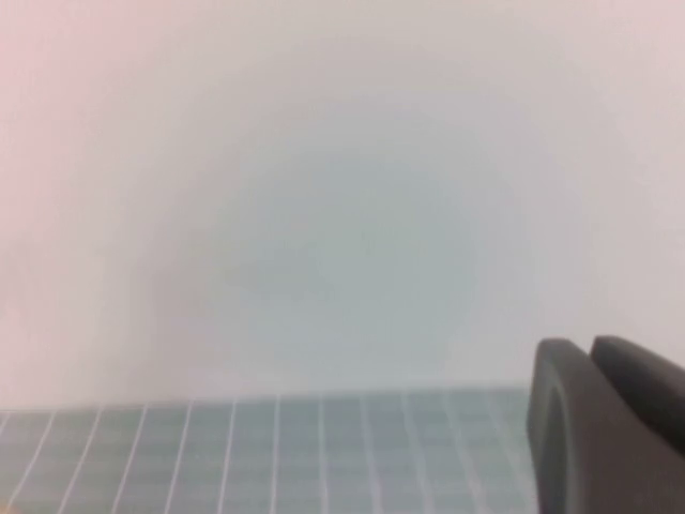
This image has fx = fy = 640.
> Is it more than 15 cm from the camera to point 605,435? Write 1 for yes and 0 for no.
0
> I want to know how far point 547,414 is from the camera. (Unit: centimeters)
10.9 cm
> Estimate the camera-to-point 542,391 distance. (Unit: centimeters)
11.3 cm
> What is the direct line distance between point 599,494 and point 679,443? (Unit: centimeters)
2.6 cm
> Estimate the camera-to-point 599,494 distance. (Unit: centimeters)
6.7 cm
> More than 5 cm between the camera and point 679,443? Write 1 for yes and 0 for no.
1
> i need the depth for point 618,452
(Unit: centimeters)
7.7 cm
